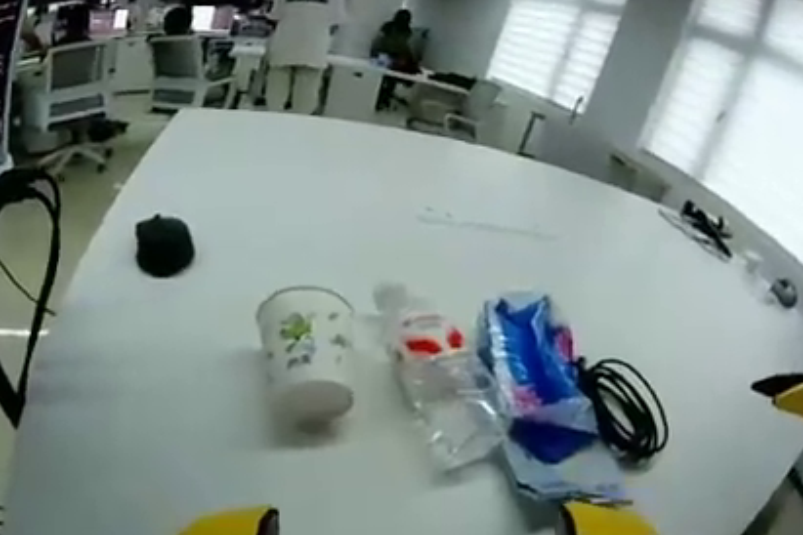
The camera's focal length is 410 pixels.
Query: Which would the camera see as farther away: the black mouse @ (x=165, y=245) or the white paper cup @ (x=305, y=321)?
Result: the black mouse
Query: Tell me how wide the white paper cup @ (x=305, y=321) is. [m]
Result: 0.057 metres
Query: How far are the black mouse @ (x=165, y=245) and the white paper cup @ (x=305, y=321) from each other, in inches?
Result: 8.0 inches
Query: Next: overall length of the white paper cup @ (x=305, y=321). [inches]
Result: 3.8 inches
